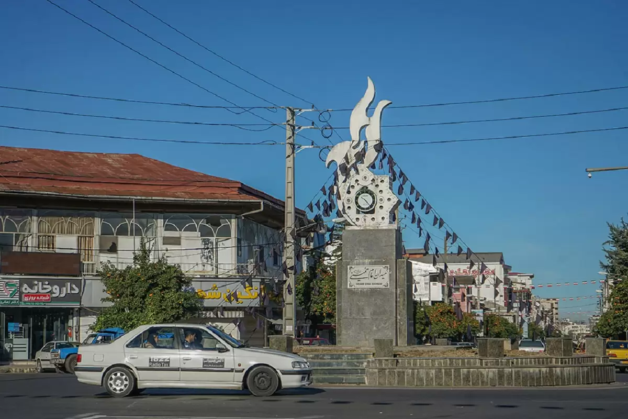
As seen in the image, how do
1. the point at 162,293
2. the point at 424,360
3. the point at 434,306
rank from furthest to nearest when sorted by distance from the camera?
the point at 434,306
the point at 162,293
the point at 424,360

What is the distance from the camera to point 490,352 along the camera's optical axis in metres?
22.2

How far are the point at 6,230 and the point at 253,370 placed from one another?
2801 cm

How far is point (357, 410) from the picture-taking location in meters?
14.5

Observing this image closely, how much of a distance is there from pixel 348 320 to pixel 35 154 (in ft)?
94.5

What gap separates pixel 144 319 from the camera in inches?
1533

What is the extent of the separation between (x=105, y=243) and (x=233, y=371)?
27.7m

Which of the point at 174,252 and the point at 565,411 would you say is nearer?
the point at 565,411

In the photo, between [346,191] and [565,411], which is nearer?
[565,411]

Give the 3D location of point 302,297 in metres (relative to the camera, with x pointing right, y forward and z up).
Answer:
(-0.64, 48.09, -4.97)

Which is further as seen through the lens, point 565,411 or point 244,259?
point 244,259

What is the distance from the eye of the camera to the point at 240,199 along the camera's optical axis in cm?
4334

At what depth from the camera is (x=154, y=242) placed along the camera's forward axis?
4350 centimetres

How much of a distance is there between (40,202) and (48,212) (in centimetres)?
70

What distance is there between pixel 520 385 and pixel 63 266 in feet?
87.5

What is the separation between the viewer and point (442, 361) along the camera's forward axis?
22.2 metres

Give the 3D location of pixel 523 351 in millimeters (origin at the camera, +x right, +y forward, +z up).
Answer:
(6170, 24984, -4167)

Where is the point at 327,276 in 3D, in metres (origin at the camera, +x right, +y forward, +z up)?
(0.76, 46.25, -3.64)

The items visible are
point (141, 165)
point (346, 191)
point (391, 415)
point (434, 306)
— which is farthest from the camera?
point (434, 306)

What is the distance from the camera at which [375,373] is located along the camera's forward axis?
21312 millimetres

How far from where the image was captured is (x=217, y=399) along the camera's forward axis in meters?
16.6

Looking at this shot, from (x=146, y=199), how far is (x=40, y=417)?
29.4m

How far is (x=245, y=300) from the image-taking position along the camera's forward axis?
142 feet
